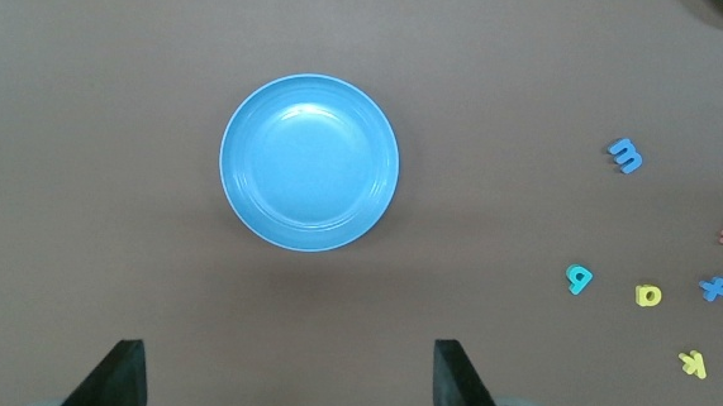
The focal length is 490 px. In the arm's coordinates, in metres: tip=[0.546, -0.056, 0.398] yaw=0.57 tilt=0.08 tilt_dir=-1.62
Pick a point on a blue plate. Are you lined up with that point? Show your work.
Blue plate: pixel (308, 156)
Spot straight below the gripper: (328, 166)
Error right in the picture ≈ -0.023 m
Error up in the picture ≈ 0.012 m
Picture right, in the arm's axes = (cos(yaw), sin(yaw)) = (cos(0.57), sin(0.57)) = (0.842, 0.540)
Picture up, in the arm's axes = (-sin(yaw), cos(yaw)) = (-0.540, 0.842)
Move = error right × picture right + error up × picture up = -0.023 × (0.842, 0.540) + 0.012 × (-0.540, 0.842) = (-0.026, -0.002) m
New position = tip + move = (0.546, -0.056) + (-0.026, -0.002) = (0.520, -0.058) m
Distance to move = √((-0.026)² + (-0.002)²) = 0.026 m
Lined up (within 0.02 m)? 0.026 ≥ 0.02, so no
